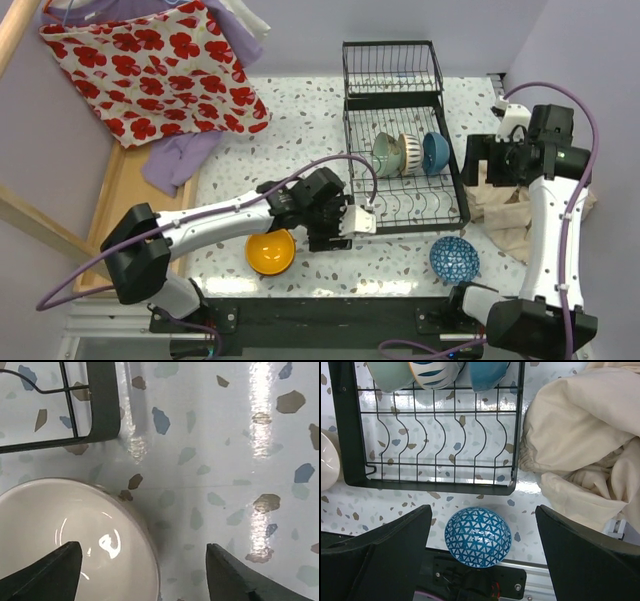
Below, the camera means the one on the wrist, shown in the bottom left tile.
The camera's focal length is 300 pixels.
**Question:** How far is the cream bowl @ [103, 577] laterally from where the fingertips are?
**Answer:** My estimate is 35 mm left.

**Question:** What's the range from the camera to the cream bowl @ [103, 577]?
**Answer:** The cream bowl @ [103, 577] sits about 227 mm away.

